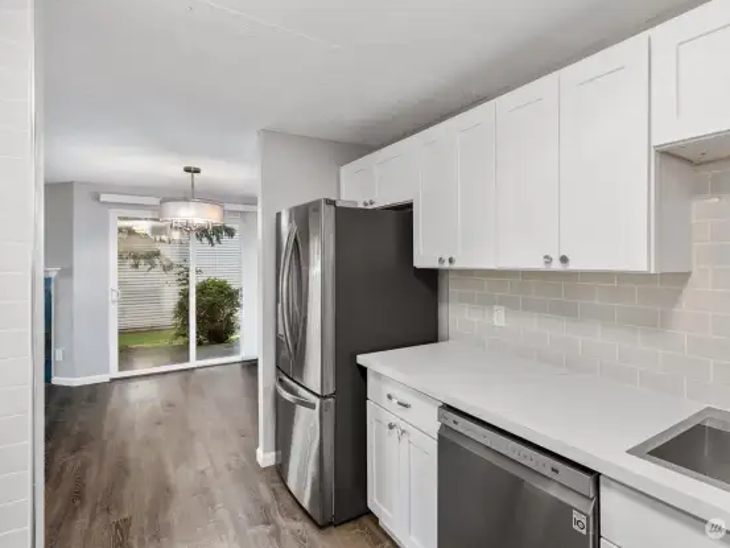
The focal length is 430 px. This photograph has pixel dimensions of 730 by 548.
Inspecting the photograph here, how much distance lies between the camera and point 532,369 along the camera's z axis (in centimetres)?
206

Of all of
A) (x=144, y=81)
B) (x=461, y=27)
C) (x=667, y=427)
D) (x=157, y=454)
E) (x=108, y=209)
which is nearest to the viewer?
(x=667, y=427)

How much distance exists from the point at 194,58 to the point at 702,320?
241cm

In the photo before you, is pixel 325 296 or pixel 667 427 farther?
pixel 325 296

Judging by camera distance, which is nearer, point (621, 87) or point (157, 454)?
point (621, 87)

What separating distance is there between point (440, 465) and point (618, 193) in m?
1.26

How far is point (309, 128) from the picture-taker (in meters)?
3.06

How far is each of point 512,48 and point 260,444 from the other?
2.88 m

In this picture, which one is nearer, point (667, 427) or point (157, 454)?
point (667, 427)

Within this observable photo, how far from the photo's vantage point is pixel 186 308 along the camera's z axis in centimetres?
586

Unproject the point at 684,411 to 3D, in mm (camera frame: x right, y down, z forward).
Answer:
(1140, 490, 1479)

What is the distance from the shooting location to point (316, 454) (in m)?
2.38

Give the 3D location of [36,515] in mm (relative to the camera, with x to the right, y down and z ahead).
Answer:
(-1029, 759, 1411)

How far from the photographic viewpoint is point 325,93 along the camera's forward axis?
2.43m

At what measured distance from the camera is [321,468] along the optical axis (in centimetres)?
234

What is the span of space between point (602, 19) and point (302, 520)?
281 cm

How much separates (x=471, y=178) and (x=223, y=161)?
281cm

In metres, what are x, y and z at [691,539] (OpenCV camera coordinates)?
(0.78, 0.64, 1.00)

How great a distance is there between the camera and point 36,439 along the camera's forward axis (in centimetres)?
139

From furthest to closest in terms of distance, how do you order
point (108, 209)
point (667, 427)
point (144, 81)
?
1. point (108, 209)
2. point (144, 81)
3. point (667, 427)

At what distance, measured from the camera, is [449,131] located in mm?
2226

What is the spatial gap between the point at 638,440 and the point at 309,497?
178 cm

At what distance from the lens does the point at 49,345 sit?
529 cm
